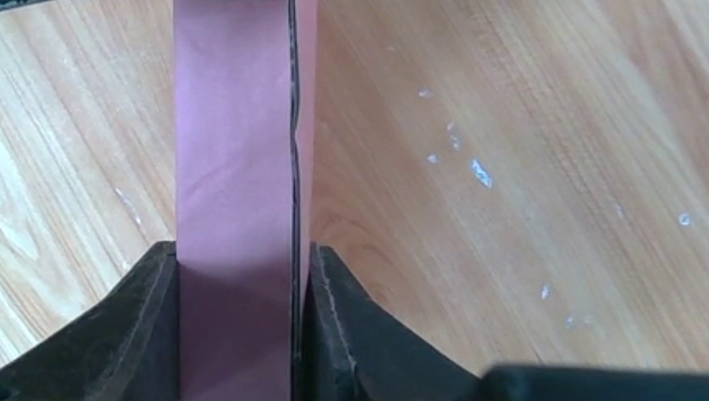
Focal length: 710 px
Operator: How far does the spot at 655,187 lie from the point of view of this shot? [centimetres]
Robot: 20.2
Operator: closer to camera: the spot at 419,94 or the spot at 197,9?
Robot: spot at 197,9
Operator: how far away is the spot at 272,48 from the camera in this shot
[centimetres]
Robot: 11.3
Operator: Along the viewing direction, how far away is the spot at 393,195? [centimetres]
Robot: 20.4
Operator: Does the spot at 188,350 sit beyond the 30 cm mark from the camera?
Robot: No.
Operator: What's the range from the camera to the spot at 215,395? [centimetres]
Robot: 12.8
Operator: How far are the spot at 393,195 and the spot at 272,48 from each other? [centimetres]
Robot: 9.7
